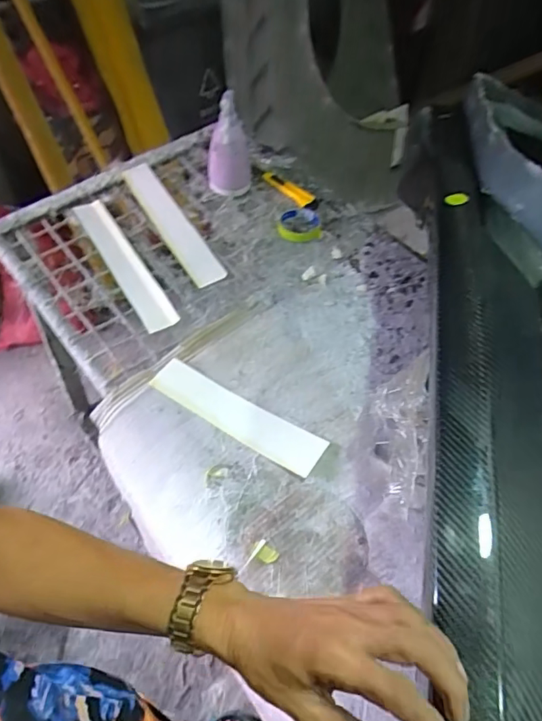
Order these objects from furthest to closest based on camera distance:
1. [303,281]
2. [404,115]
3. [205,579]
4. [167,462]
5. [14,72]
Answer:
[404,115], [14,72], [303,281], [167,462], [205,579]

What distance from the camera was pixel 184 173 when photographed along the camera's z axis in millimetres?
1135

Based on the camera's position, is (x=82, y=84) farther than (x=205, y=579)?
Yes

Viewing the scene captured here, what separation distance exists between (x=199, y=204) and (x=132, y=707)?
89.0 centimetres

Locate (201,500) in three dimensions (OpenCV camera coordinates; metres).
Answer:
(-0.096, 0.192, 0.701)

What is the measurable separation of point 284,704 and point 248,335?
0.600m

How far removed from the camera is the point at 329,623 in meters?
0.309

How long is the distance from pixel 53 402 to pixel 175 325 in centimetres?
95.2

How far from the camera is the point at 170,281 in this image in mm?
944

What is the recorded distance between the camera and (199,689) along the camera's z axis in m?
1.180

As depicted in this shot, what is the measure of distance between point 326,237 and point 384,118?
4.565ft

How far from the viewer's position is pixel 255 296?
910 mm

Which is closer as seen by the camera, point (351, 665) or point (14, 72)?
point (351, 665)

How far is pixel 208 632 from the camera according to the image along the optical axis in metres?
0.337

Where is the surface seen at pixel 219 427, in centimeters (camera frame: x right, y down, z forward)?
(-7.5, 10.0, 75.7)

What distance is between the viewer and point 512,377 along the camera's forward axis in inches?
18.04

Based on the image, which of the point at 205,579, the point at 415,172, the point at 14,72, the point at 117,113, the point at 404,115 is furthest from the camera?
the point at 404,115

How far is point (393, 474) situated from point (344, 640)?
0.375 meters

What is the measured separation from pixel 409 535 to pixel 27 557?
1.547ft

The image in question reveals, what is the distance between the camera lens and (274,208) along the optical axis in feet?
3.450

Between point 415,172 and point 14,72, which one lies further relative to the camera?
point 14,72

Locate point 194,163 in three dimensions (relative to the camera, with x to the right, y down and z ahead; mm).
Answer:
(-164, -428, 1116)

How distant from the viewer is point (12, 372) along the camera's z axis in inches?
67.54
